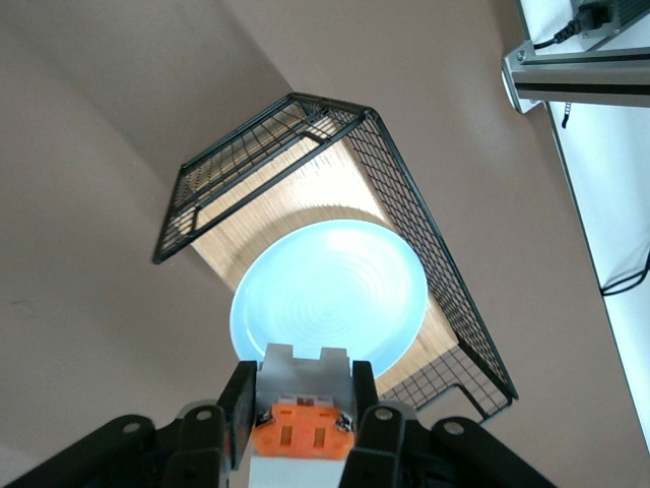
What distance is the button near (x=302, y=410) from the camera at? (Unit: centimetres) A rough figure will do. 14 cm.
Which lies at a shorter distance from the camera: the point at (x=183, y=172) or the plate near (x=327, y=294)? The plate near (x=327, y=294).
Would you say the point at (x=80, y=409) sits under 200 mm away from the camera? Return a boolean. False
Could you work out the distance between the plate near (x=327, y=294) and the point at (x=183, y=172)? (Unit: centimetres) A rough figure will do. 22 cm.
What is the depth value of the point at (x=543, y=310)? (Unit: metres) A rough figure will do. 0.68 m.
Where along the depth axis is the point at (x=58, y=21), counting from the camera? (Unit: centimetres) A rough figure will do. 37 cm.
